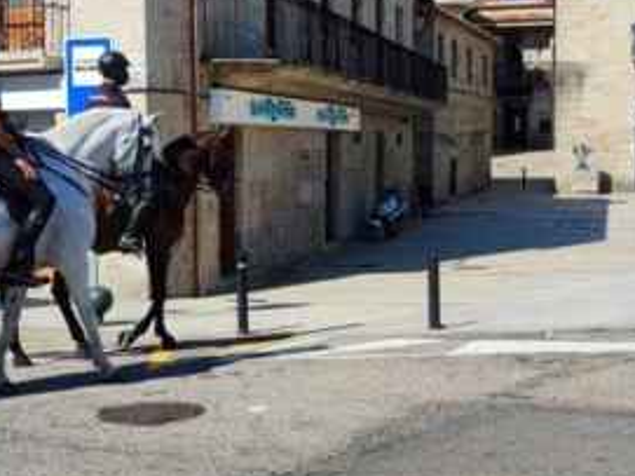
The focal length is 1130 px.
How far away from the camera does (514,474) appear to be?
5.85 meters

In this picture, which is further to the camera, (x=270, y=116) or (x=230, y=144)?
(x=270, y=116)

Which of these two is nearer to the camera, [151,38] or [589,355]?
[589,355]

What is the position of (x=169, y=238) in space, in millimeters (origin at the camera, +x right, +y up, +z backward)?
(-1395, 1, -10838)

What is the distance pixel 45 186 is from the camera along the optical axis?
8.19 m

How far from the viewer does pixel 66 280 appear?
337 inches

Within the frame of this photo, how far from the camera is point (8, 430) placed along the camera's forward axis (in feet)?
23.5

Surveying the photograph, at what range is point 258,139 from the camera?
19128 millimetres

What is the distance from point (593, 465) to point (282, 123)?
13499 mm

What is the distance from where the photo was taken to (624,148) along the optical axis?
41868 mm

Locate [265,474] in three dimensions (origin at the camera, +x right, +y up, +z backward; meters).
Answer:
(-0.27, -1.25, -6.02)

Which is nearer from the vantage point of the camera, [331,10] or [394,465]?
[394,465]

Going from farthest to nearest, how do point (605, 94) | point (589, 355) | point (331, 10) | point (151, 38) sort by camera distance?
point (605, 94) > point (331, 10) > point (151, 38) > point (589, 355)

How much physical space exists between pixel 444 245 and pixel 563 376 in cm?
1619

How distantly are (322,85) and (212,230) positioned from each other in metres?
4.39

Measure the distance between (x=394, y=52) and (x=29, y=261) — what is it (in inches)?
740

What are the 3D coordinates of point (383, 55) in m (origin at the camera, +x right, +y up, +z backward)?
(1.45, 4.04, -24.89)

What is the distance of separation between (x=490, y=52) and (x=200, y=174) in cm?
3818

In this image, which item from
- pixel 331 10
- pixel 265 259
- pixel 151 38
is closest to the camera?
pixel 151 38

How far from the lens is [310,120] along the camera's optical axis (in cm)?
2023

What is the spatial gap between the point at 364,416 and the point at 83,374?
2877 millimetres

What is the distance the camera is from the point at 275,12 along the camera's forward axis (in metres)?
19.1

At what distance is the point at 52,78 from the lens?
1681cm
